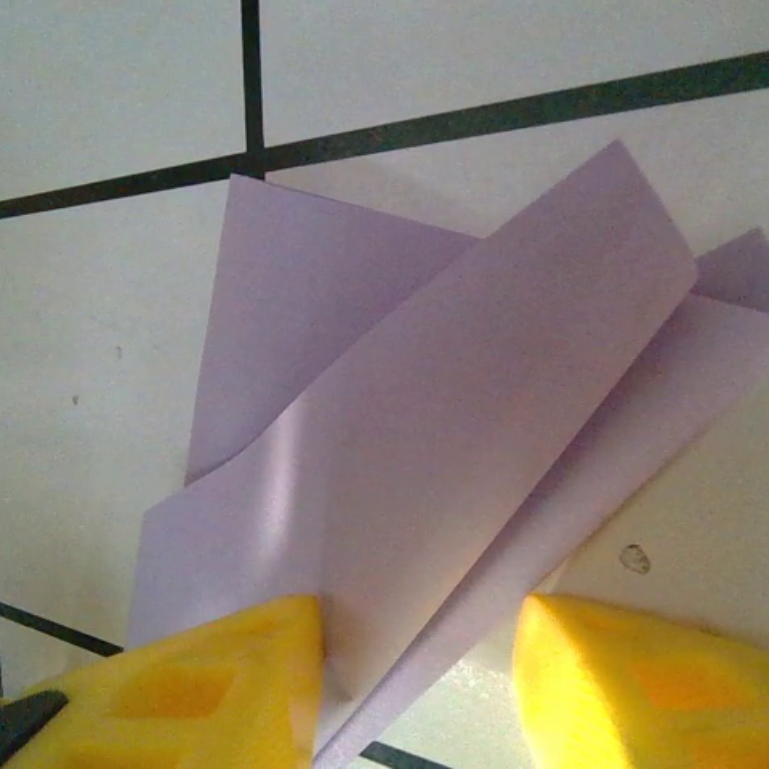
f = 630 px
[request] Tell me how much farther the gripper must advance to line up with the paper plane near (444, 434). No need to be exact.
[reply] 0.01m
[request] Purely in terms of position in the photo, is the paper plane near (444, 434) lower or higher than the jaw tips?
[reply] higher
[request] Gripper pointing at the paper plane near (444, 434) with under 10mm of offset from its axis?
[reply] no
